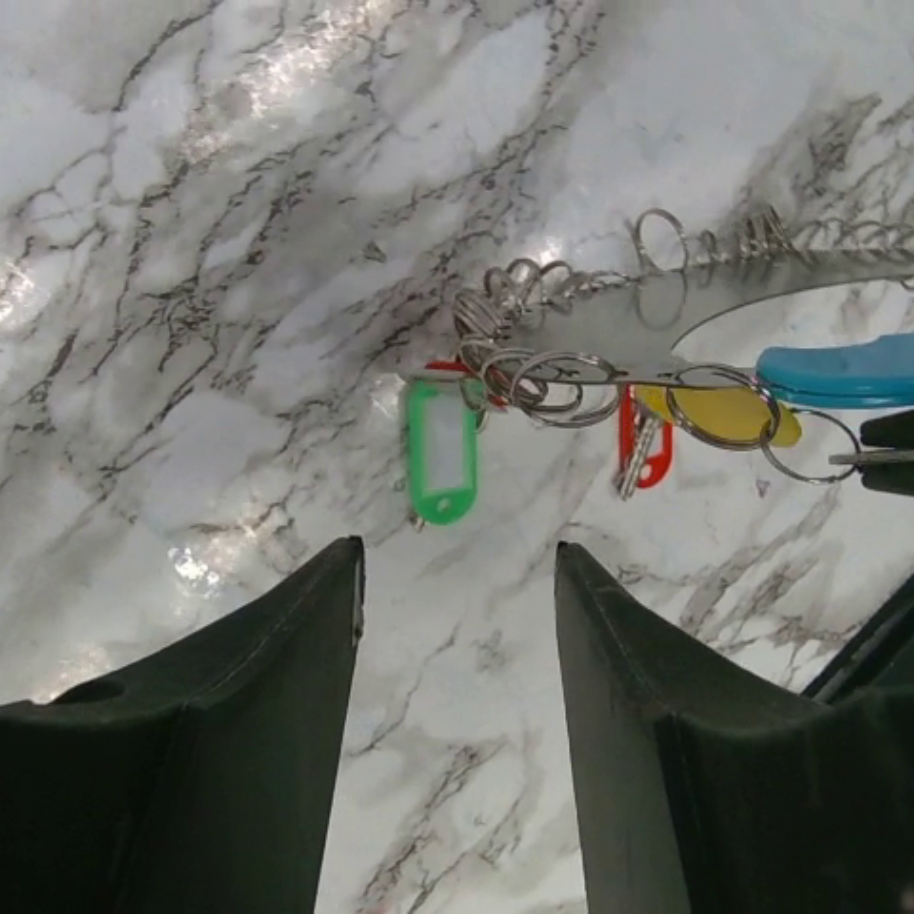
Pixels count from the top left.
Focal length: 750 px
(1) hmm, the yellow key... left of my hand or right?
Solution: right
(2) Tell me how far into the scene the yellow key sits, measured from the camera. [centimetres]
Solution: about 15.2 cm
